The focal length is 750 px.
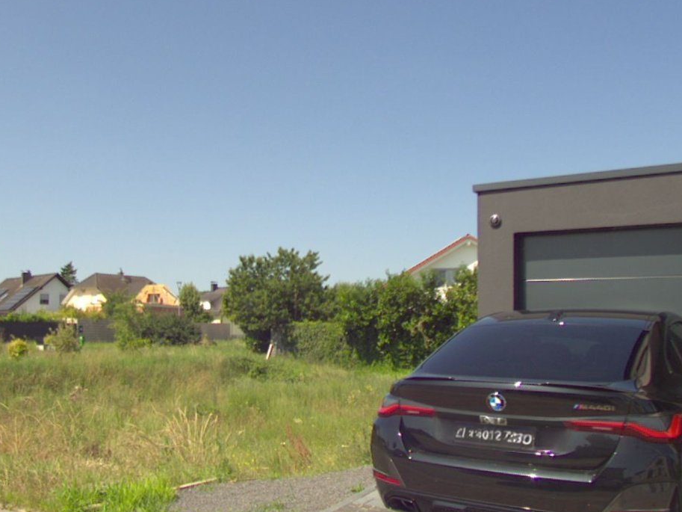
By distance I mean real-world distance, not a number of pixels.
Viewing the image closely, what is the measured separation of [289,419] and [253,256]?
25721mm

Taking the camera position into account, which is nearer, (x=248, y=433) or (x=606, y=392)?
(x=606, y=392)

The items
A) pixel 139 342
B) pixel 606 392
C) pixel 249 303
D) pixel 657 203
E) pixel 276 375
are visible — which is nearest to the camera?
pixel 606 392

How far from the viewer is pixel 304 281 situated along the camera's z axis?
4577cm

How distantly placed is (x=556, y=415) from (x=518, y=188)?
524 cm

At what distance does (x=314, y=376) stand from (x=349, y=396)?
348 inches

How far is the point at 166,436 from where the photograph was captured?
15.9m

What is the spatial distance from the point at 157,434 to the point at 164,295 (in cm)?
6158

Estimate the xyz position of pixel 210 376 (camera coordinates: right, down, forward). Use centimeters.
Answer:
(-558, 498, 3111)

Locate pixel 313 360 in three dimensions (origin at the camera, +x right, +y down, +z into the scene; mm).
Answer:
(-1744, 6012, 44127)

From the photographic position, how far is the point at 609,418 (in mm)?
4001

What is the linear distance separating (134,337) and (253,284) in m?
10.1

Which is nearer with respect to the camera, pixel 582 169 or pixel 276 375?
pixel 582 169

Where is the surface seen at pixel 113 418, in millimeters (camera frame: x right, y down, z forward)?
(-5579, 3872, 17469)

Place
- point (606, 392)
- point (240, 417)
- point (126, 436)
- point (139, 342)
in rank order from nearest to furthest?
point (606, 392) → point (126, 436) → point (240, 417) → point (139, 342)

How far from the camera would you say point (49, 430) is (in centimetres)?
1673

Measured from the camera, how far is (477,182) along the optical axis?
9.13 m

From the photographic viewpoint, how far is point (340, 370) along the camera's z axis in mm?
42681

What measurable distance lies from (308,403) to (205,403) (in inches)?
149

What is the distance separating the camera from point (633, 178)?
27.8 ft

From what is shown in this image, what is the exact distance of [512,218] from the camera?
885 centimetres

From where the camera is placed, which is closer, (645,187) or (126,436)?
(645,187)

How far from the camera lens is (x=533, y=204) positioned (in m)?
8.80
